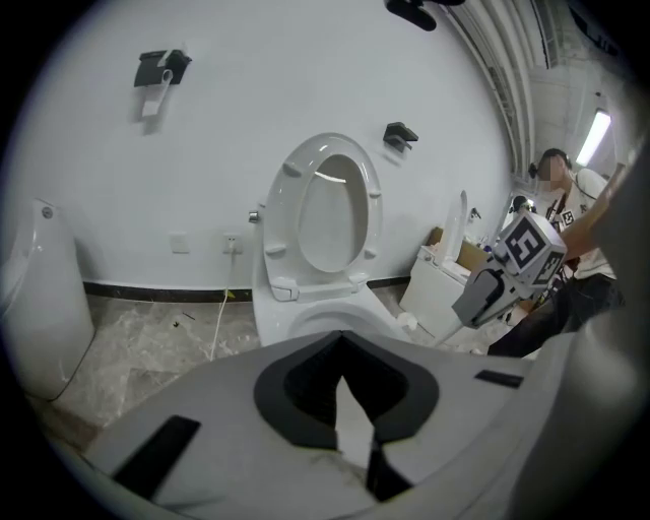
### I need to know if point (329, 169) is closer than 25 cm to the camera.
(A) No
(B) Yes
A

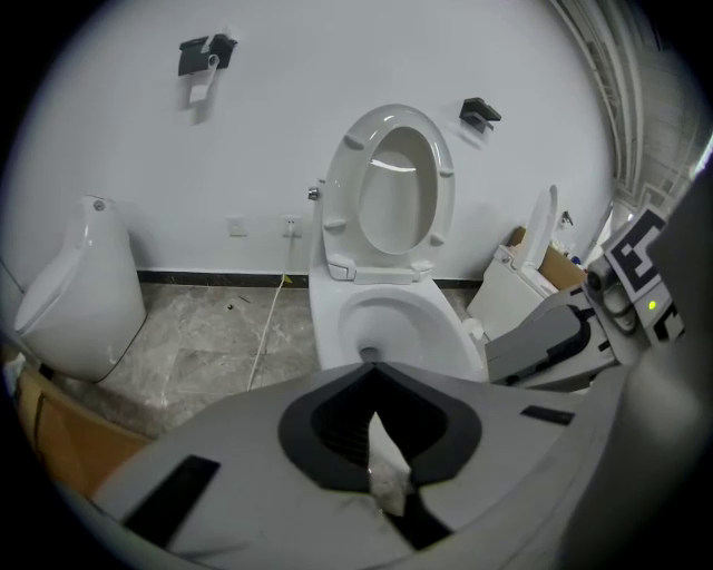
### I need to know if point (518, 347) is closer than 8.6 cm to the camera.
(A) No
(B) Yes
A

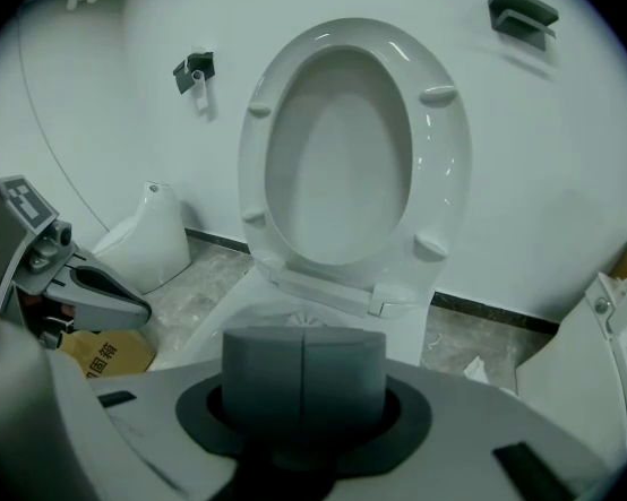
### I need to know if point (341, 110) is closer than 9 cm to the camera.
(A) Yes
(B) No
B

